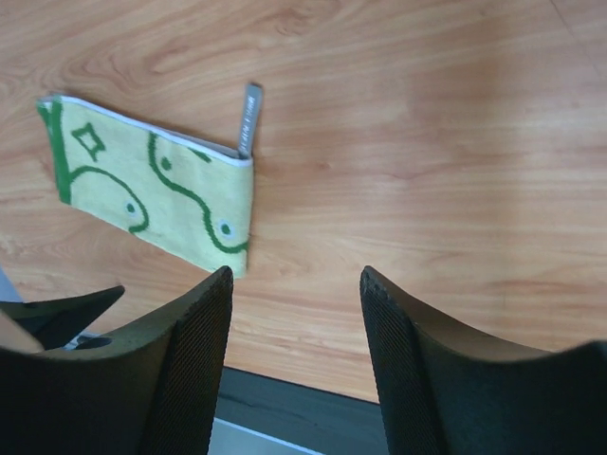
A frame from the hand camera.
Operator: camera to the folded towel strip at (x=156, y=190) longer than camera to the spot at pixel (x=500, y=76)?
Robot: Yes.
Operator: camera to the spot at pixel (x=585, y=204) longer than camera to the spot at pixel (x=210, y=273)?
Robot: No.
Operator: camera to the grey tag at (x=248, y=118) longer than camera to the spot at pixel (x=333, y=428)?
Robot: No.
Operator: camera to the spot at pixel (x=310, y=48) longer than camera to the spot at pixel (x=184, y=190)?
Robot: No.
Operator: what is distance of the spot at pixel (x=324, y=179) to the camera
A rough figure will do. Don't use digits.
Robot: Twenty-eight centimetres.
